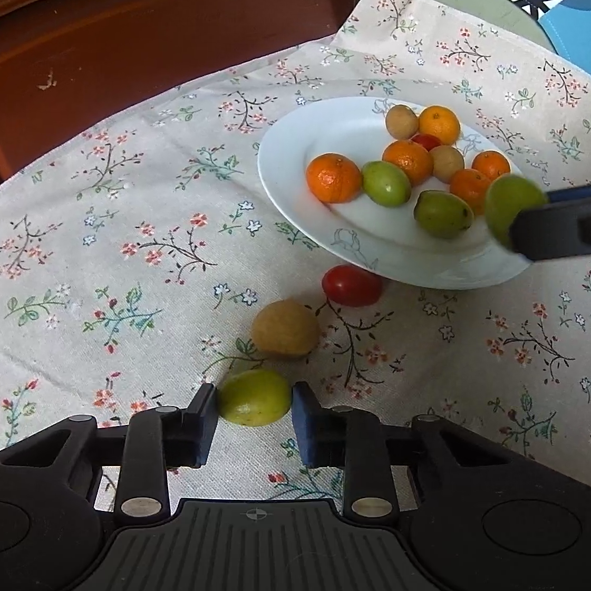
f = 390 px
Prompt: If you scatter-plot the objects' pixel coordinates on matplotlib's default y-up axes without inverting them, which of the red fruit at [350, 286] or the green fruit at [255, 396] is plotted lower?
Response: The red fruit

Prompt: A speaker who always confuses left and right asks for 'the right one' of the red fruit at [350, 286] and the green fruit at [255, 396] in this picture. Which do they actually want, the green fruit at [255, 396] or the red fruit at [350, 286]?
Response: The green fruit

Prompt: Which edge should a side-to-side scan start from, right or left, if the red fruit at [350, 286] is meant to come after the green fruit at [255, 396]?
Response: Left

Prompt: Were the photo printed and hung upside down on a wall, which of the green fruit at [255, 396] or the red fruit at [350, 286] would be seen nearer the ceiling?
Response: The green fruit

